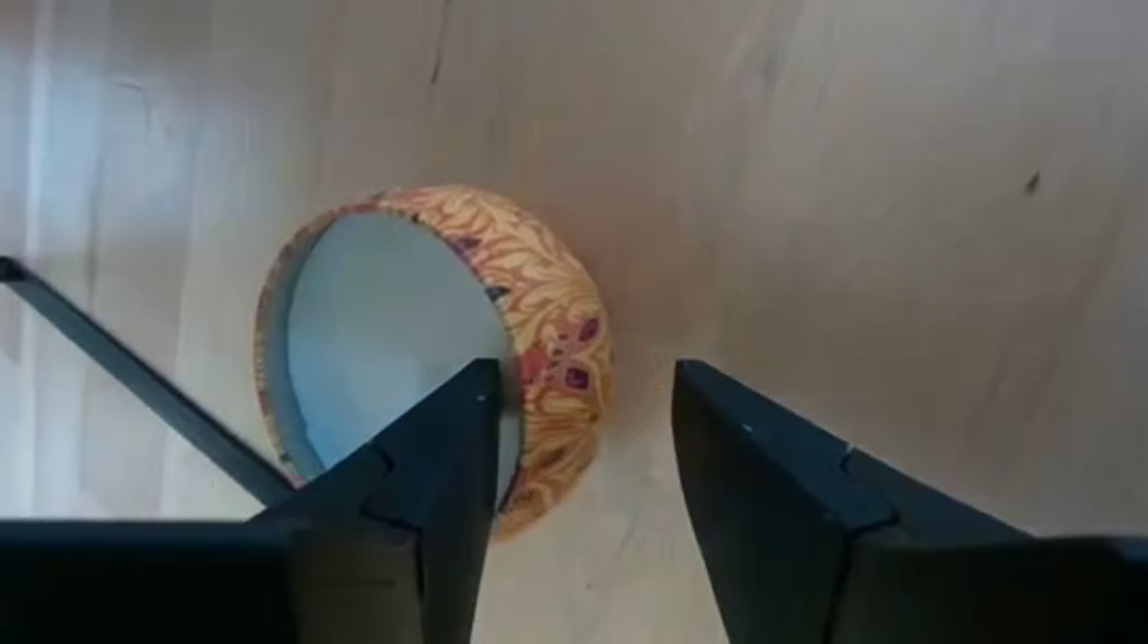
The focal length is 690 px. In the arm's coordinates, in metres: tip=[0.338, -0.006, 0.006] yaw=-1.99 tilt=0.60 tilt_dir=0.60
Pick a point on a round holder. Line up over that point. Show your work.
Round holder: pixel (441, 352)
Where the gripper would land: (584, 389)
Offset right in the image ≈ -0.020 m
Offset up in the image ≈ 0.006 m
Image right, in the arm's axes = (cos(yaw), sin(yaw)) = (cos(-1.99), sin(-1.99)) = (-0.407, -0.913)
Image up, in the arm's axes = (-sin(yaw), cos(yaw)) = (0.913, -0.407)
Move = offset right × image right + offset up × image up = -0.020 × (-0.407, -0.913) + 0.006 × (0.913, -0.407) = (0.014, 0.016) m
Goal = tip + move = (0.338, -0.006) + (0.014, 0.016) = (0.352, 0.010) m
Length of the move = √(0.014² + 0.016²) = 0.021 m
Lined up before the move (within 0.02 m)? 0.021 ≥ 0.02, so no
